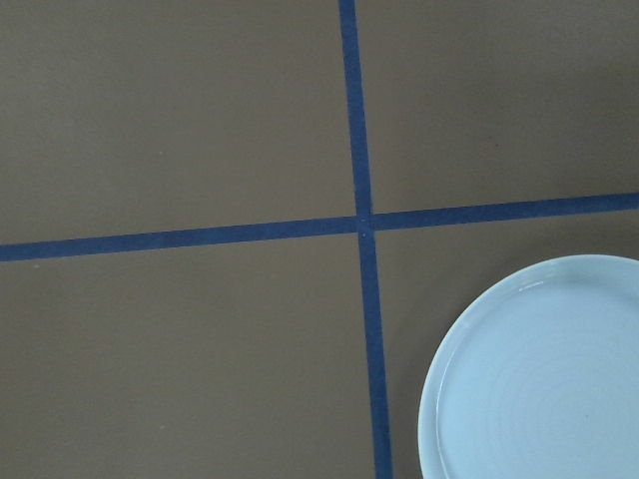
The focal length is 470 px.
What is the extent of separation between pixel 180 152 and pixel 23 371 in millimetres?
175

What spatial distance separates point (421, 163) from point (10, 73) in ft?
0.925

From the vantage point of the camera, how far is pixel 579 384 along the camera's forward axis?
0.925 ft

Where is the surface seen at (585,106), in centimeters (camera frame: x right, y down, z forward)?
(16.8, -9.0, 29.7)

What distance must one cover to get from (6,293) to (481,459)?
319mm

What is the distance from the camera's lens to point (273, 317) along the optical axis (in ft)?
0.978

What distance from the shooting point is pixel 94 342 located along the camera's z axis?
303 millimetres

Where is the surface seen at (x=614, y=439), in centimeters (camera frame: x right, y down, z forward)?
(17.6, 11.4, 27.9)

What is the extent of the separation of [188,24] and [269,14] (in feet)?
0.178

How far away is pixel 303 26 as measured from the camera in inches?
12.14

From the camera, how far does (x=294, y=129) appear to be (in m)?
0.305

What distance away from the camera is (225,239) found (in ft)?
0.993

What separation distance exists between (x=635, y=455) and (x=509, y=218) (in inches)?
6.26

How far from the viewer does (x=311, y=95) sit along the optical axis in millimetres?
306

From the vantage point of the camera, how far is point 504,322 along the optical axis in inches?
11.24

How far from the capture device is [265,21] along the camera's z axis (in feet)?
1.016

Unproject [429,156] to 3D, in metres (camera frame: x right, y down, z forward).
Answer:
(0.070, -0.059, 0.299)

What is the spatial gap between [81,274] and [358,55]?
0.230m
